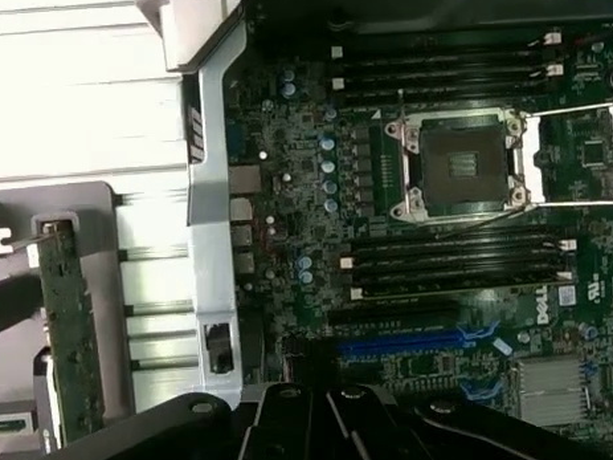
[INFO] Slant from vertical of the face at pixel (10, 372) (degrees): 87
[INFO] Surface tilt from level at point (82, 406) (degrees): 88
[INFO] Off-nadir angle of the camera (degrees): 6
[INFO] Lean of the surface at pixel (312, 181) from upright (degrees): 88
